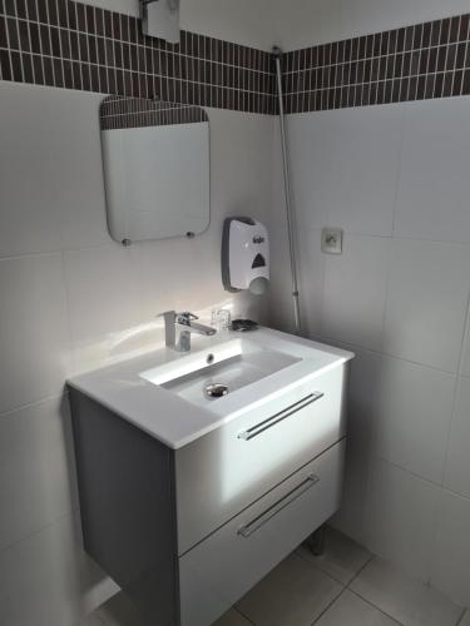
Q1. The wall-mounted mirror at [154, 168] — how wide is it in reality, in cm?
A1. About 42.6 cm.

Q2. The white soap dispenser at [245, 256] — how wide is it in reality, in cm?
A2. About 16.0 cm.

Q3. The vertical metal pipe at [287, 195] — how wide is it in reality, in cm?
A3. About 1.7 cm.

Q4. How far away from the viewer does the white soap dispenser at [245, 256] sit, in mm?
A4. About 2332 mm.

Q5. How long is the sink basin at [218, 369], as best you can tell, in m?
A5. About 0.525 m.

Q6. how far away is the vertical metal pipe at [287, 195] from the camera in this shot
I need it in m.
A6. About 2.433 m.

